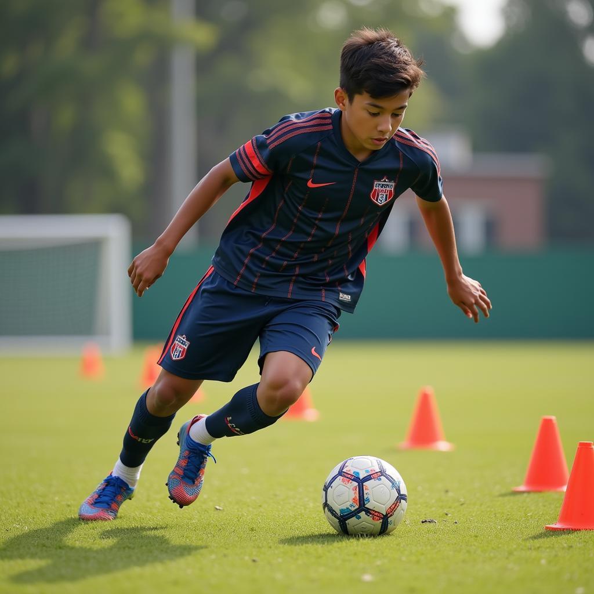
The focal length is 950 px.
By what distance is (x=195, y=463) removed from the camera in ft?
14.8

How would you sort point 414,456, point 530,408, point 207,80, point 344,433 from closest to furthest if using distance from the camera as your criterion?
1. point 414,456
2. point 344,433
3. point 530,408
4. point 207,80

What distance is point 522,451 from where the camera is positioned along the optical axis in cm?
712

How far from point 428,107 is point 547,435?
1412 inches

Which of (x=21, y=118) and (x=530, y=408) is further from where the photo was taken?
(x=21, y=118)

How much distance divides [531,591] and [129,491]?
231 cm

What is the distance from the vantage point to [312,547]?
3947 mm

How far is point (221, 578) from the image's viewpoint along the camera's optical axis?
3.43 metres

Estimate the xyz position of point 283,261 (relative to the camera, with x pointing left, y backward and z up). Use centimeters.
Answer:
(6, -449, 17)

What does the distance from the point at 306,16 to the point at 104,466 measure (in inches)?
1237

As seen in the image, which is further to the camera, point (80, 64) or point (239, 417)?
point (80, 64)

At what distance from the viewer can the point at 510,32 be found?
187ft

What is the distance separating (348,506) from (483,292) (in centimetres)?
142

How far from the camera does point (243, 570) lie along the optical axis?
3.55m

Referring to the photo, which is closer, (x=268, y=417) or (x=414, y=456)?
(x=268, y=417)

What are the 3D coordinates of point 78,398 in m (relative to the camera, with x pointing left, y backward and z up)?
(2.59, -11.21, -1.20)

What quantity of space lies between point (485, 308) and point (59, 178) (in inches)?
1063

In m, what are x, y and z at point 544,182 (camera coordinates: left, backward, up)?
(-12.88, -49.34, 5.97)

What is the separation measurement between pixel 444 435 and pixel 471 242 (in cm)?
3266

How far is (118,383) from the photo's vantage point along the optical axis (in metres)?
13.1

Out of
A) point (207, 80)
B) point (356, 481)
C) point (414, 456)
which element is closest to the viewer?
point (356, 481)

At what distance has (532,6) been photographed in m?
55.7

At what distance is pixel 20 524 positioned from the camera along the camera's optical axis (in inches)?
178
